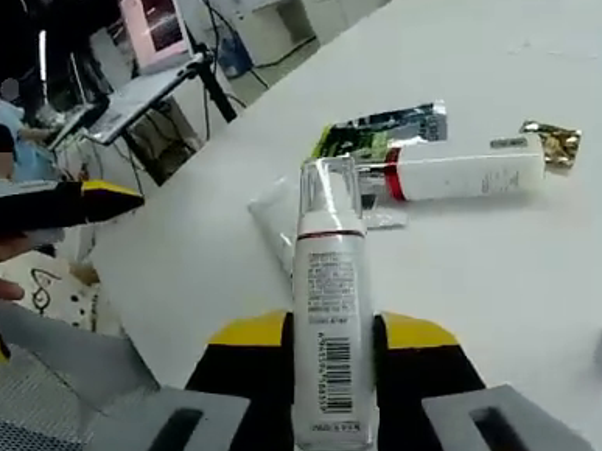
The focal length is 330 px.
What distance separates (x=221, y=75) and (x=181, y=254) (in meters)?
2.02

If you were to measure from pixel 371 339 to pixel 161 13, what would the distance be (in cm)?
72.5

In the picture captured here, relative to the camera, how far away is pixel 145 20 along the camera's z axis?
0.60 metres

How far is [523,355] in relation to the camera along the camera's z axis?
0.15m

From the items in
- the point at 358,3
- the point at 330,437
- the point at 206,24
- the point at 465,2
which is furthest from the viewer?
the point at 206,24

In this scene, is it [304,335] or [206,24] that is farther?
[206,24]

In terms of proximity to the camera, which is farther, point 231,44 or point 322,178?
point 231,44

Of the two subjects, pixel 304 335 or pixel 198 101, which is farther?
pixel 198 101

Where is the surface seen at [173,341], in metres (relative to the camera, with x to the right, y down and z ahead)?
(-0.122, 0.113, 0.285)

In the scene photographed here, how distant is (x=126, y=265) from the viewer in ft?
1.37

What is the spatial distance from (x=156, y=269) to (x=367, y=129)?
308 millimetres

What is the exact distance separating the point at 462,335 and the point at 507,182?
0.395ft

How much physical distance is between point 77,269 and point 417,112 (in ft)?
2.65

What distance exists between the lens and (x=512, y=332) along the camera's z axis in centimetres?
16.3

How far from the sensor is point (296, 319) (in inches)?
4.45

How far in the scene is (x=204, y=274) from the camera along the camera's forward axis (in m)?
0.33

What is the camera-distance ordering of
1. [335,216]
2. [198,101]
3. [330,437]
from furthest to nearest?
[198,101] → [335,216] → [330,437]

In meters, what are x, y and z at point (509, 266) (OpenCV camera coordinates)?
(0.139, 0.033, 0.191)

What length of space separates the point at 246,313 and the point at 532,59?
472 millimetres

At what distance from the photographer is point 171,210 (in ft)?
1.51

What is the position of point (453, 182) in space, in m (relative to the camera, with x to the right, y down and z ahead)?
(0.119, -0.031, 0.236)

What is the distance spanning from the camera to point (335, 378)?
0.330 feet

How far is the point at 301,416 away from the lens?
0.321 ft
